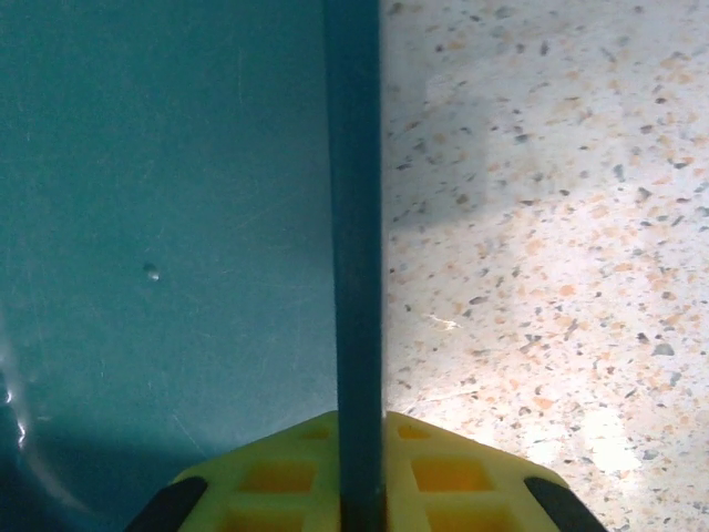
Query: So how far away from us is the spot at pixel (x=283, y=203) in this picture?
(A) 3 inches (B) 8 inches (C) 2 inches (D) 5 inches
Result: D
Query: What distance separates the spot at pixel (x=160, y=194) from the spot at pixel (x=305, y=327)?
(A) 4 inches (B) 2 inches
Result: B
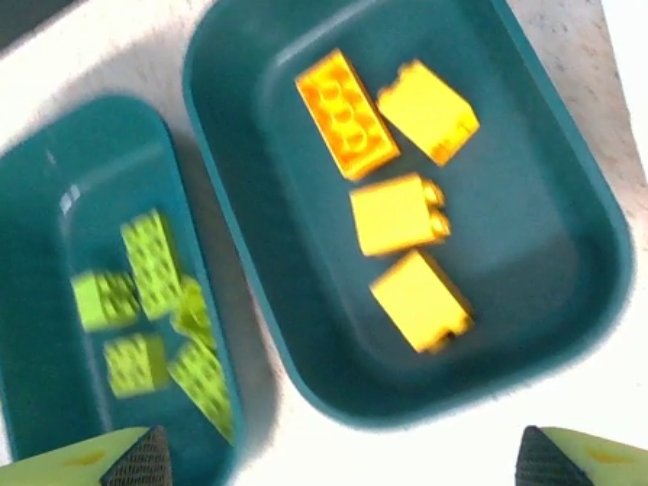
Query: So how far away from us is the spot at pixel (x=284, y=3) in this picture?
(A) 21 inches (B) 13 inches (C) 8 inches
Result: B
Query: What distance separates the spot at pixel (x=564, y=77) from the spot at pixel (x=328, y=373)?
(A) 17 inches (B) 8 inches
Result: B
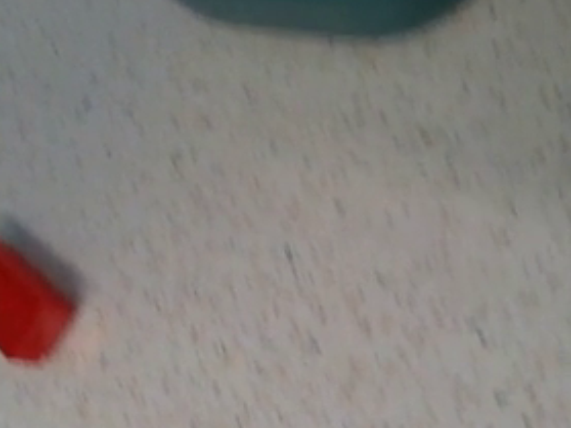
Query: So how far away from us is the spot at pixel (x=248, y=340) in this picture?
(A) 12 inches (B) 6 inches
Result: A
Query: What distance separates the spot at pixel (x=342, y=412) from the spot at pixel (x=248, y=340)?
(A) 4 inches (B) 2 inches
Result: B
